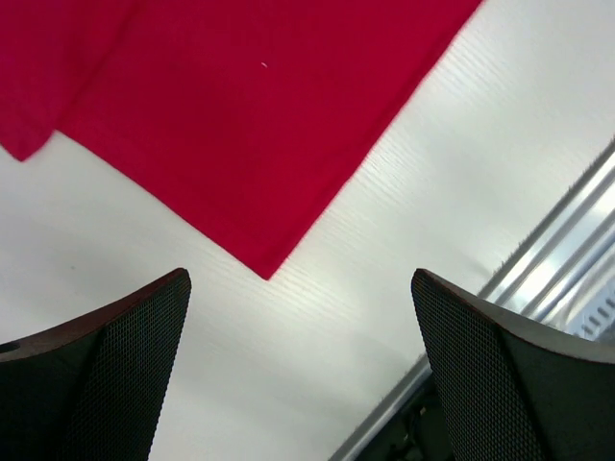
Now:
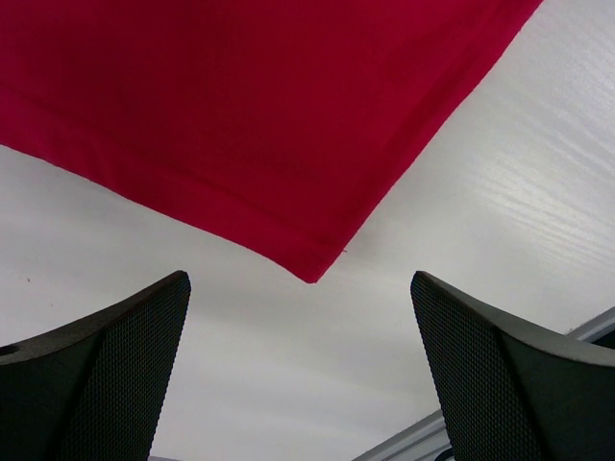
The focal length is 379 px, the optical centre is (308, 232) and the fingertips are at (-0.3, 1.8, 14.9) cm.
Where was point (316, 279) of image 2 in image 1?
[270, 277]
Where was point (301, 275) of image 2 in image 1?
[262, 272]
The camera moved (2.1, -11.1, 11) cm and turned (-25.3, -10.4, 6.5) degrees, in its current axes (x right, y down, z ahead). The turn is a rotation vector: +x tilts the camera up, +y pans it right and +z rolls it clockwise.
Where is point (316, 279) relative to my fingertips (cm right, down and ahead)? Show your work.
In image 1: (270, 277)
Lens distortion: small
With the camera's turn undone = (270, 277) rotated by (25.3, 10.4, -6.5) degrees = (335, 105)
Disparity in y = 105 - 279 = -174 px
Pixels from centre = 105 - 232 = -127 px
Depth = (focal length × move down - pixels from centre × move ahead) / disparity = (379 × (-11.1) - (-127) × 11) / (-174) = (-4206.9 - (-1397)) / (-174) = -2809.9 / (-174) = 16.1 cm
Right of the camera = (x - centre x) × depth / focal length = (316 - 308) × 16.1 / 379 = 0.3 cm
Down from the camera = (y - centre y) × depth / focal length = (279 - 232) × 16.1 / 379 = 2.0 cm
Offset = (right, down, depth) - fingertips = (0.3, 2.0, 16.1) - (-0.3, 1.8, 14.9) = (0.6, 0.2, 1.2) cm
Would closing now pinch that exact spot? maybe
